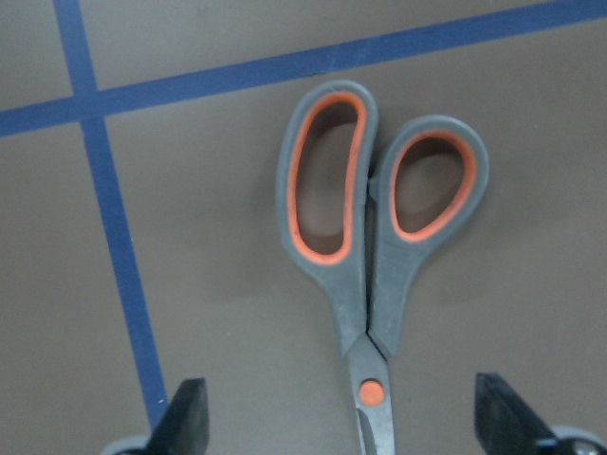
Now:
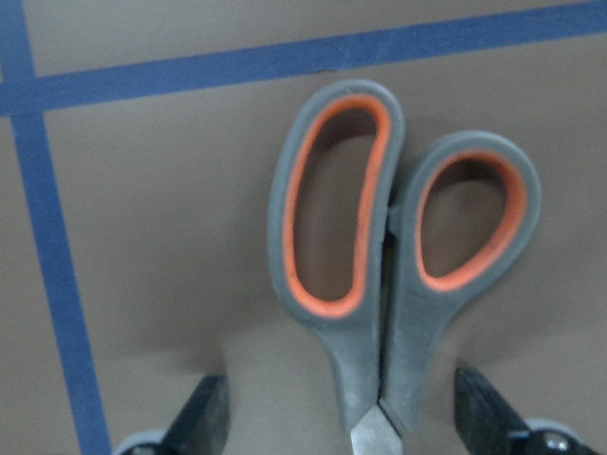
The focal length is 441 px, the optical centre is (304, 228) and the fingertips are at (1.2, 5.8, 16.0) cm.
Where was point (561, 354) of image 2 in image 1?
[516, 290]
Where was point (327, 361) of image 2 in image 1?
[325, 300]
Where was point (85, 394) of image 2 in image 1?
[141, 332]
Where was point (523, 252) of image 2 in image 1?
[476, 209]
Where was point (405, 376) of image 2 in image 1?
[386, 310]
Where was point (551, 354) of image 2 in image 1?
[508, 291]
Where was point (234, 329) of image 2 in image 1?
[253, 278]
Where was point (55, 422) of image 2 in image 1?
[119, 354]
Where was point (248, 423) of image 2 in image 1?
[264, 351]
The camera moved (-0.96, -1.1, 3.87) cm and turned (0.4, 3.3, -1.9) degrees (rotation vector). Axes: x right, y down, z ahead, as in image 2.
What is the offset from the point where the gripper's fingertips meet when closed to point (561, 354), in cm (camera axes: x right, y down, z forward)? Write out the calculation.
Match in image 1: (516, 290)
Lens distortion: small
Without the rotation = (516, 290) rotated by (-0.4, -3.3, 1.9) degrees = (484, 298)
Shift in x = 484 - 561 = -77 px
Pixels from centre = 484 - 304 = 180 px
Depth = (focal length * move right - pixels from centre * move ahead) / shift = (441 * (-0.96) - 180 * 3.87) / (-77) = (-423.36 - 696.6) / (-77) = -1119.96 / (-77) = 14.5 cm
Right of the camera = (x - centre x) * depth / focal length = (561 - 304) * 14.5 / 441 = 8.5 cm
Down from the camera = (y - centre y) * depth / focal length = (354 - 228) * 14.5 / 441 = 4.1 cm
Offset = (right, down, depth) - fingertips = (8.5, 4.1, 14.5) - (1.2, 5.8, 16.0) = (7.3, -1.7, -1.5) cm
Would the fingertips close on that exact spot? no
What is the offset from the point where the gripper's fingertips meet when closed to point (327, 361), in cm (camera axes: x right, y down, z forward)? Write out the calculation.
Match in image 1: (325, 300)
Lens distortion: small
Without the rotation = (325, 300) rotated by (-0.4, -3.3, 1.9) degrees = (297, 303)
Shift in y = 303 - 361 = -58 px
Pixels from centre = 303 - 228 = 75 px
Depth = (focal length * move down - pixels from centre * move ahead) / shift = (441 * (-1.1) - 75 * 3.87) / (-58) = (-485.1 - 290.25) / (-58) = -775.35 / (-58) = 13.4 cm
Right of the camera = (x - centre x) * depth / focal length = (327 - 304) * 13.4 / 441 = 0.7 cm
Down from the camera = (y - centre y) * depth / focal length = (361 - 228) * 13.4 / 441 = 4.0 cm
Offset = (right, down, depth) - fingertips = (0.7, 4.0, 13.4) - (1.2, 5.8, 16.0) = (-0.5, -1.8, -2.6) cm
Would the fingertips close on that exact spot? no
